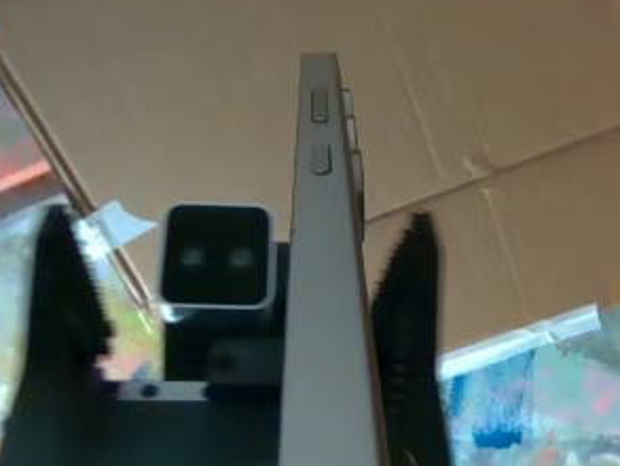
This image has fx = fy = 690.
Find the distance between the point at column 392, row 98 and the point at column 125, row 426.
[A] 21.9 inches
[B] 4.6 inches
[C] 7.7 inches
[D] 13.0 inches
-> A
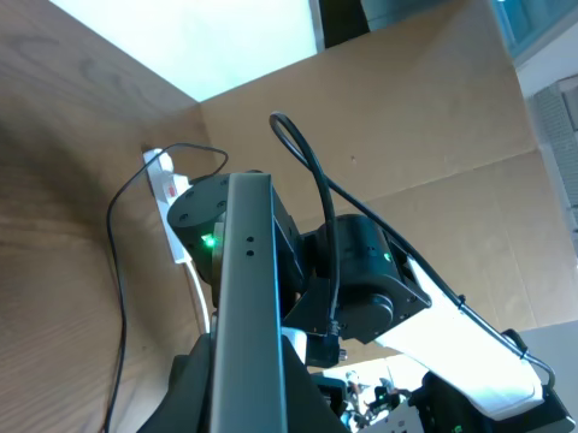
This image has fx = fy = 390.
Find the distance between the point at column 302, row 75 and the point at column 83, row 106.
[A] 15.1 inches
[B] 42.5 inches
[C] 25.3 inches
-> C
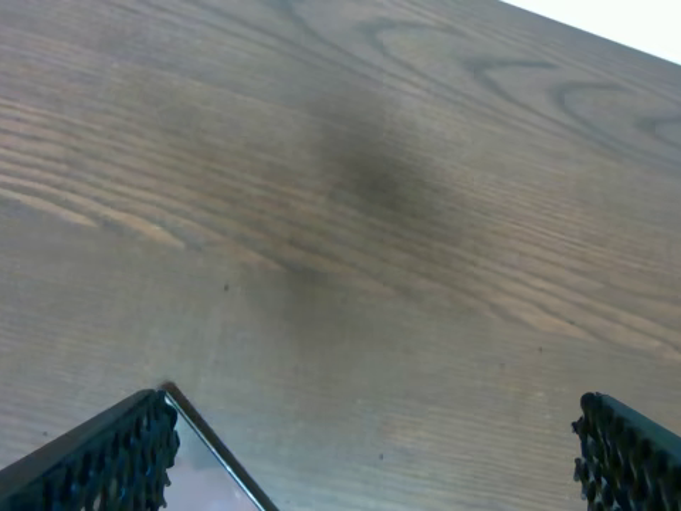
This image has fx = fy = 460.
Find the distance between the point at column 361, row 459 and the point at column 224, row 136.
[A] 10.5 inches
[B] 15.9 inches
-> A
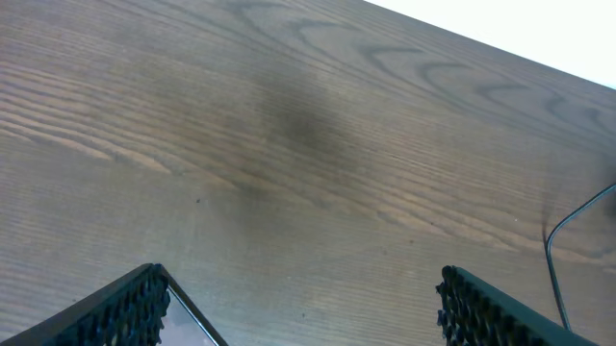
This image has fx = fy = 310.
Find the distance between the point at column 97, row 108 and the point at column 445, row 81.
[A] 18.5 inches
[B] 9.2 inches
-> A
